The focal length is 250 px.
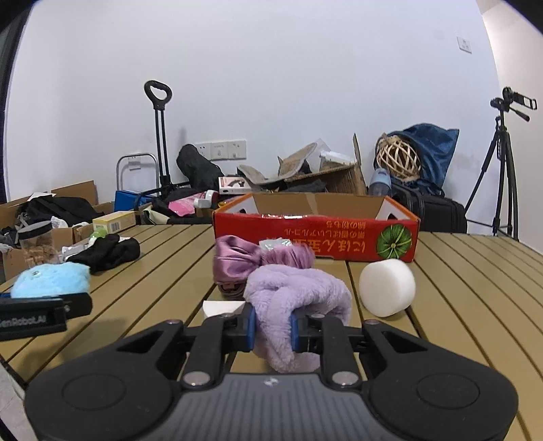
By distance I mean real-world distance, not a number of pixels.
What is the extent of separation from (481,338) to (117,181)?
5.261 feet

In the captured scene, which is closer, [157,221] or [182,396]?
[182,396]

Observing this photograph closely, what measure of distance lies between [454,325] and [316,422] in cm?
25.8

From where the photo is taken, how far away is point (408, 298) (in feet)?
0.76

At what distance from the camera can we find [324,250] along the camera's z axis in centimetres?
39.0

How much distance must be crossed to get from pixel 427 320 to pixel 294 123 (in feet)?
3.40

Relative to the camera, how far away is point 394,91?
91.5cm

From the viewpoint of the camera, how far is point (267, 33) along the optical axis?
90.7 centimetres

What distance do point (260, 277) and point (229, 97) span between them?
117.6 centimetres

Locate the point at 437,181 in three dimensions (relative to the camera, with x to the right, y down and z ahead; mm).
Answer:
(648, -249, 821)

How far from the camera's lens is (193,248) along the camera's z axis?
464 mm

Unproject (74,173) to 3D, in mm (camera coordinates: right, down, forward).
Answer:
(-1349, -486, 1265)

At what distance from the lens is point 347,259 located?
0.39 metres

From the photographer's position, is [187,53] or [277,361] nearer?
[277,361]

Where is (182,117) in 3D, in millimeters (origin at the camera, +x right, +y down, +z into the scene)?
(-461, -647, 1101)

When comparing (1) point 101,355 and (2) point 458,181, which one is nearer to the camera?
(1) point 101,355

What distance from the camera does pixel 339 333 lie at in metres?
0.08

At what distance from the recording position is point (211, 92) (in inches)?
41.09

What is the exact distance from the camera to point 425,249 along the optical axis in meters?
0.43

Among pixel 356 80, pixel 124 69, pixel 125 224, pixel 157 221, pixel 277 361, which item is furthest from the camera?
pixel 124 69

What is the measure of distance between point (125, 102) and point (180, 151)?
22.02 inches

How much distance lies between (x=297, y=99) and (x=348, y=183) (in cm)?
56.8

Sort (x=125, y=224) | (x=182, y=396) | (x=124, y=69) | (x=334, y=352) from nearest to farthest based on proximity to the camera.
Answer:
(x=182, y=396) < (x=334, y=352) < (x=125, y=224) < (x=124, y=69)
